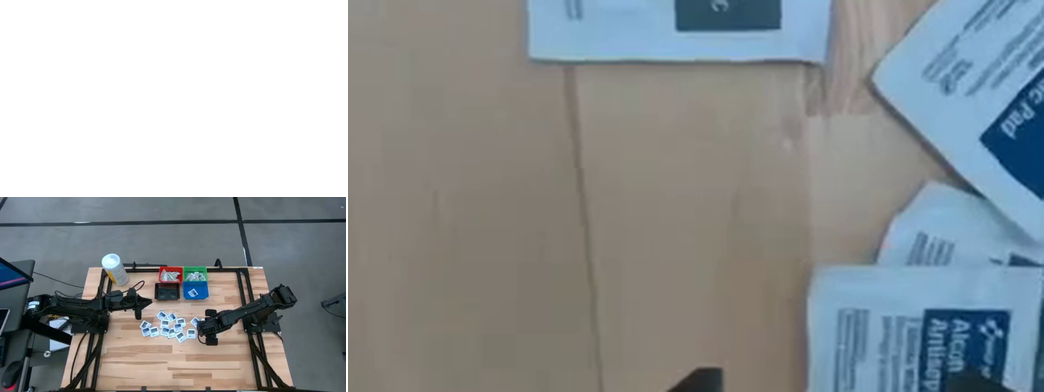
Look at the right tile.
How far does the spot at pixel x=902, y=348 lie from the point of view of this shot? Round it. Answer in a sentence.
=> The spot at pixel x=902, y=348 appears at a camera distance of 6 inches.
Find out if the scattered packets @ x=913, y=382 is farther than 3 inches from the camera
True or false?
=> True.
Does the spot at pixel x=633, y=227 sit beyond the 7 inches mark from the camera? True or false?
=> False.
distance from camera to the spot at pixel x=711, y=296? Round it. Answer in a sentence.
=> The photo places the spot at pixel x=711, y=296 at a depth of 6 inches.
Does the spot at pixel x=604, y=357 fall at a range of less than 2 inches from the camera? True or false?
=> False.
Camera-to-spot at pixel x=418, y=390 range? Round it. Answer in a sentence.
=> Measured from the camera, the spot at pixel x=418, y=390 is 6 inches away.
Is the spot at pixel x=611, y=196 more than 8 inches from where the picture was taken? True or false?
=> False.
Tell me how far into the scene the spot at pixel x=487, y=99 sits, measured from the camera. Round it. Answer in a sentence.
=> From the lens, the spot at pixel x=487, y=99 is about 6 inches away.
